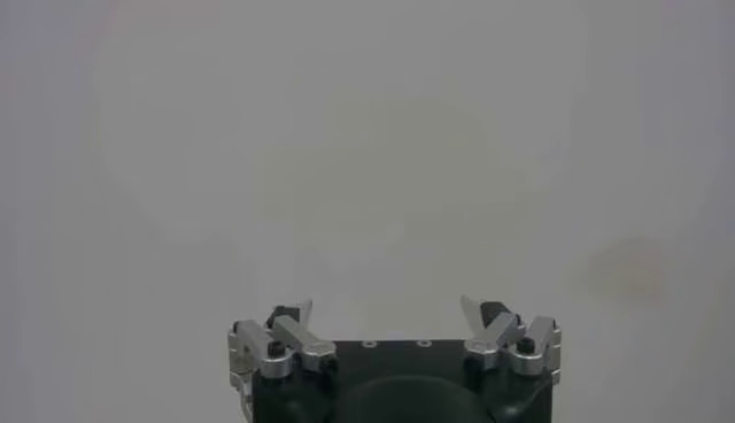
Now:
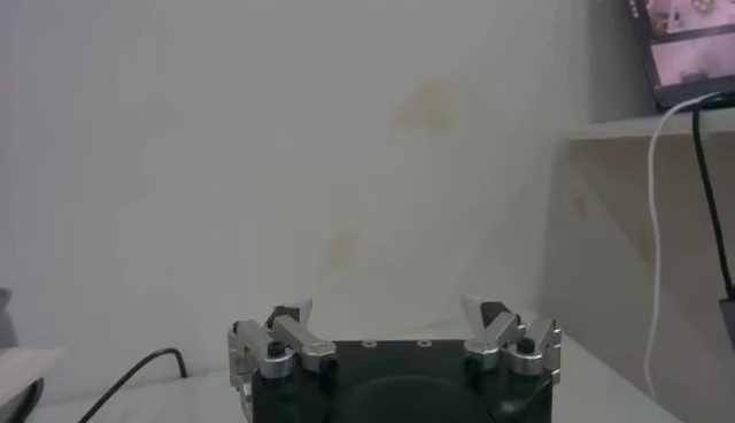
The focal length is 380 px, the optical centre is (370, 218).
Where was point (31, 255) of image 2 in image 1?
[150, 367]
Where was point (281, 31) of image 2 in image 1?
[444, 159]
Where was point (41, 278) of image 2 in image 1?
[154, 393]
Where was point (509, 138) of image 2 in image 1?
out of view
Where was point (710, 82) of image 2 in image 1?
out of view
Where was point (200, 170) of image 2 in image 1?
[328, 307]
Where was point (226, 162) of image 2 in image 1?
[358, 302]
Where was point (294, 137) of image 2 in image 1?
[442, 283]
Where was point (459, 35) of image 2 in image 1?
[687, 174]
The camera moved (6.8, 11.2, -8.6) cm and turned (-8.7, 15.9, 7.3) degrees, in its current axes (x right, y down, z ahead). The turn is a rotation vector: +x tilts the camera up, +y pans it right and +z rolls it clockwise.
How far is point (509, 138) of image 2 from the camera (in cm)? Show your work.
Same point in image 1: out of view, so can't triangulate
Depth by eye ≈ 54.3 cm
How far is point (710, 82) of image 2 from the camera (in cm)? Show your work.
Same point in image 1: out of view, so can't triangulate
Depth by eye ≈ 49.3 cm
